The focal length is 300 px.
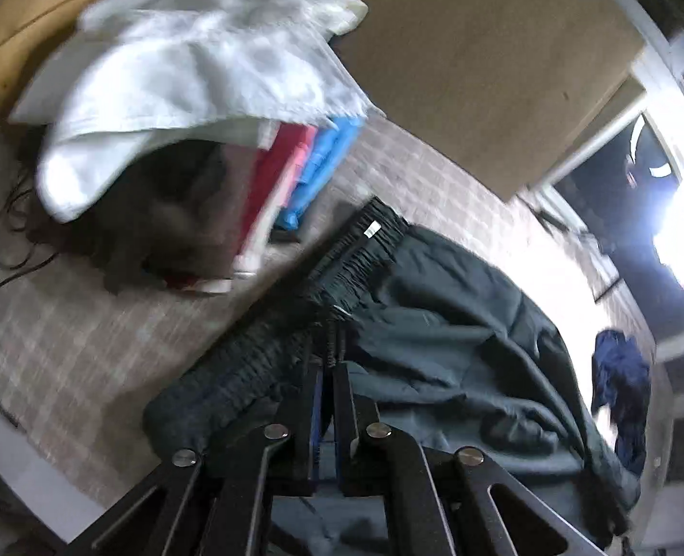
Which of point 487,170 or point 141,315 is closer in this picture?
point 141,315

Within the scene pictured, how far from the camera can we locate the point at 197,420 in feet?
0.556

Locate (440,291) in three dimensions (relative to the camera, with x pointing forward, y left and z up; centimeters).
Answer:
(28.0, -9.7, -1.3)

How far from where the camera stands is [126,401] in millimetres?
168

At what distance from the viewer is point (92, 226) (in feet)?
0.666

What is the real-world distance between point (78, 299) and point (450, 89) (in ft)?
1.638

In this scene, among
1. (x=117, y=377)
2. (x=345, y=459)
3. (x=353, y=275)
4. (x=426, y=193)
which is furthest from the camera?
(x=426, y=193)

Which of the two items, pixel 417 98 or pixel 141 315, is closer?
pixel 141 315

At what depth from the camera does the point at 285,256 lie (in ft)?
0.839

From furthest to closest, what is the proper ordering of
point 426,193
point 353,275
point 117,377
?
1. point 426,193
2. point 353,275
3. point 117,377

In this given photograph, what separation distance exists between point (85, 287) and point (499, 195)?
551mm

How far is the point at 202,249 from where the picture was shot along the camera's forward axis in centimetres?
17.2

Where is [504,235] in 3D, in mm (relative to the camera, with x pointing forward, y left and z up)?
(396, -245, 67)

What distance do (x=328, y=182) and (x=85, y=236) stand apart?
25.6 cm

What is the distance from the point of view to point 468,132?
371mm

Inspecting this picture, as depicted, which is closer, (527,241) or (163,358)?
(163,358)

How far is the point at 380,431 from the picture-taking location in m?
0.070

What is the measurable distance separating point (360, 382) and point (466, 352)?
12.4 centimetres

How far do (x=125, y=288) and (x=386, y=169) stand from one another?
0.311m

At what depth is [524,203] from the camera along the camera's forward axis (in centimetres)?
45.7

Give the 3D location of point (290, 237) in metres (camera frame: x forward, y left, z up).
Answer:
(0.264, 0.047, 0.037)

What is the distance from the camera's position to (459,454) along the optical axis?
2.34 inches
